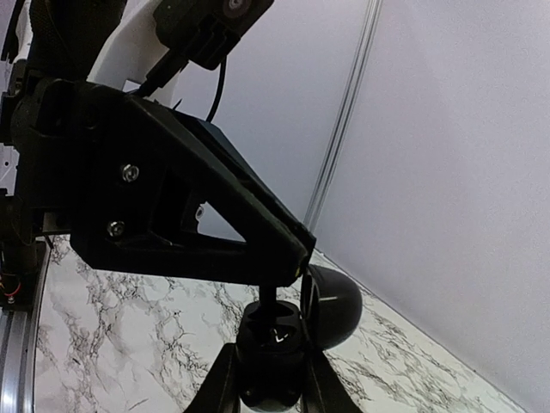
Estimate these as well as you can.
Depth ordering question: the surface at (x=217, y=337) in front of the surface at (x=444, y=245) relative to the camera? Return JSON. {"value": true}
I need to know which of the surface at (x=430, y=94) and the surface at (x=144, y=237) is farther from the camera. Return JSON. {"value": "surface at (x=430, y=94)"}
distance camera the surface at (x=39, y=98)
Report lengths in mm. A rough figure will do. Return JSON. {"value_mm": 76}
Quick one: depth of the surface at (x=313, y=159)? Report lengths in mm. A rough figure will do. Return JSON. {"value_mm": 896}
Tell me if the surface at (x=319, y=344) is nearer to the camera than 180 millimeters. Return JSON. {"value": true}
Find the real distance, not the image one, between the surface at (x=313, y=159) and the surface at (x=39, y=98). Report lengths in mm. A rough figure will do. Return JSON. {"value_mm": 855}
